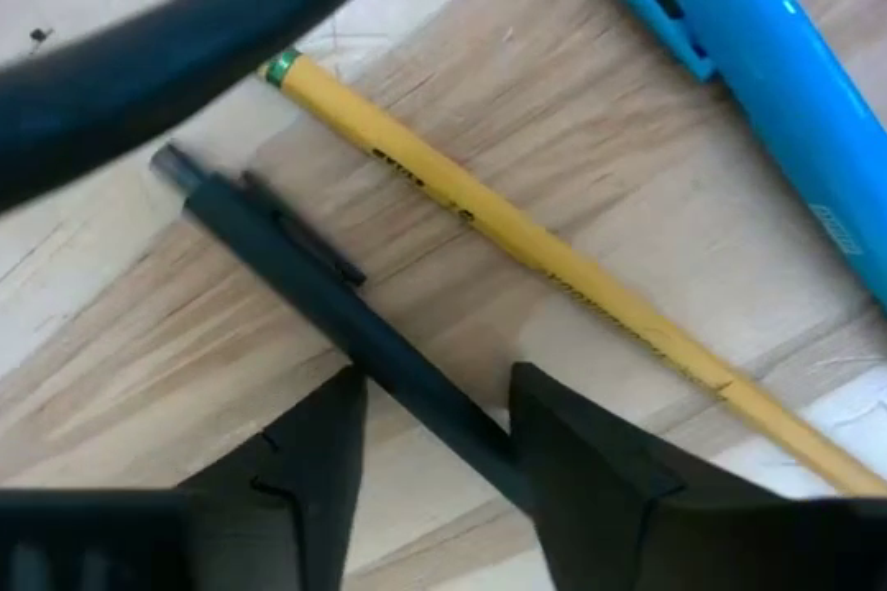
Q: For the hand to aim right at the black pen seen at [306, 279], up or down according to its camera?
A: up
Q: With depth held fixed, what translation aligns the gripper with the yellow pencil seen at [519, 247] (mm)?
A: 11 right, 33 up
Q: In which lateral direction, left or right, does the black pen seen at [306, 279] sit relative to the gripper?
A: left
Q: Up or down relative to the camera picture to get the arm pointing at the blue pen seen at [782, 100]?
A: up
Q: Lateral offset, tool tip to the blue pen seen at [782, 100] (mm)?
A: 48 right
